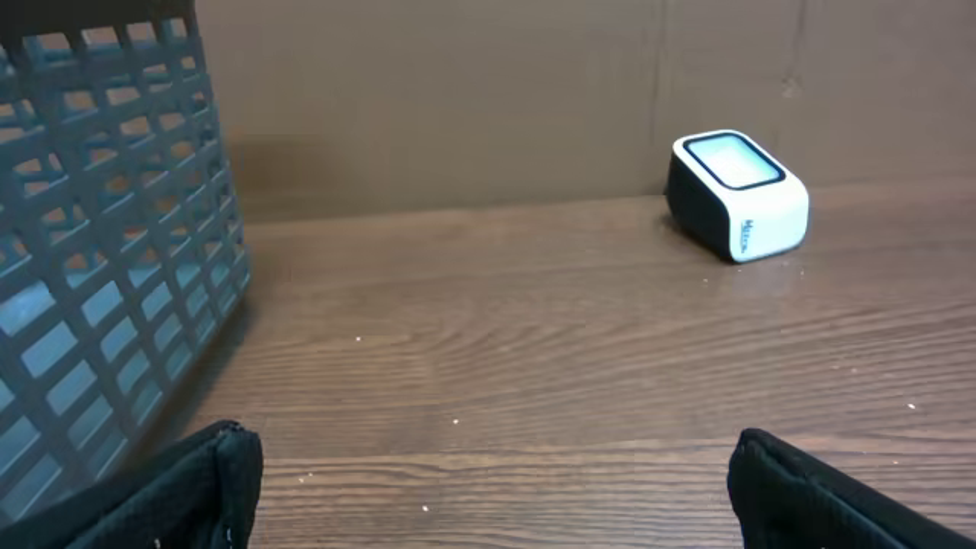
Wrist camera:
the basket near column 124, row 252 along-axis offset from the jaw tips: 174 mm
the basket side relative to gripper (left/right): Left
